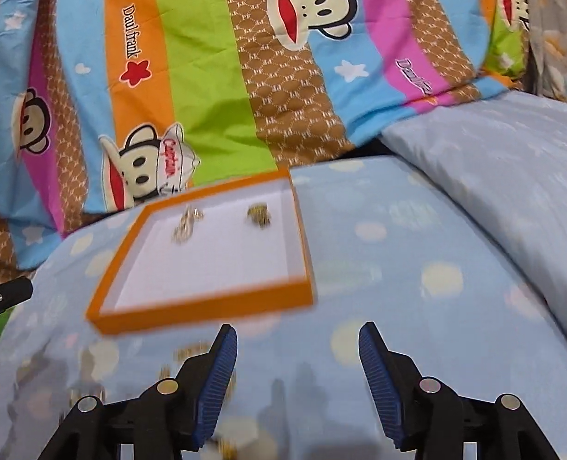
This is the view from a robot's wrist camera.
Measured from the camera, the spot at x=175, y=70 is 492 mm away.
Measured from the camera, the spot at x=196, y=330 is 211 mm away.
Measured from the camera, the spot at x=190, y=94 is 492 mm away.
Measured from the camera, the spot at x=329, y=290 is 221 mm away.
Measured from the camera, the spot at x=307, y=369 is 168 mm away.
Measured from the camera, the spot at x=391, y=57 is 496 mm away.
